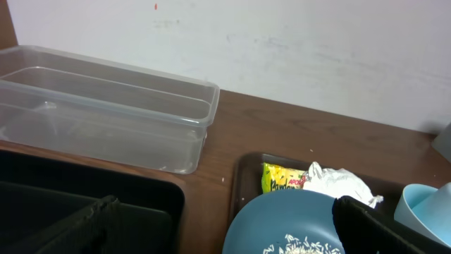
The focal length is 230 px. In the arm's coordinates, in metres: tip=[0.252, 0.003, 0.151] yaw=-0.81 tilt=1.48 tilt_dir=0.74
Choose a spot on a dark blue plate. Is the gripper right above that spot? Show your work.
Dark blue plate: at (292, 212)
Spot straight below the gripper: below the picture
Gap right in the picture ≈ 0.113 m
Gap up in the picture ≈ 0.123 m
Picture right, in the arm's axes = (cos(yaw), sin(yaw)) = (cos(-0.81), sin(-0.81)) = (0.689, -0.724)
Picture up, in the arm's axes = (-sin(yaw), cos(yaw)) = (0.724, 0.689)
Move = gap right × picture right + gap up × picture up = 0.113 × (0.689, -0.724) + 0.123 × (0.724, 0.689) = (0.167, 0.003) m
New position = tip + move = (0.252, 0.003) + (0.167, 0.003) = (0.419, 0.006) m
Length of the move = √(0.167² + 0.003²) = 0.167 m
Lined up (within 0.02 m)? 0.167 ≥ 0.02, so no
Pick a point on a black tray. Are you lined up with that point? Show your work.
Black tray: at (49, 187)
Spot straight below the gripper: below the picture
Gap right in the picture ≈ -0.178 m
Gap up in the picture ≈ 0.125 m
Picture right, in the arm's axes = (cos(yaw), sin(yaw)) = (cos(-0.81), sin(-0.81)) = (0.689, -0.724)
Picture up, in the arm's axes = (-sin(yaw), cos(yaw)) = (0.724, 0.689)
Move = gap right × picture right + gap up × picture up = -0.178 × (0.689, -0.724) + 0.125 × (0.724, 0.689) = (-0.032, 0.215) m
New position = tip + move = (0.252, 0.003) + (-0.032, 0.215) = (0.220, 0.218) m
Length of the move = √((-0.032)² + 0.215²) = 0.217 m
Lined up (within 0.02 m)? 0.217 ≥ 0.02, so no
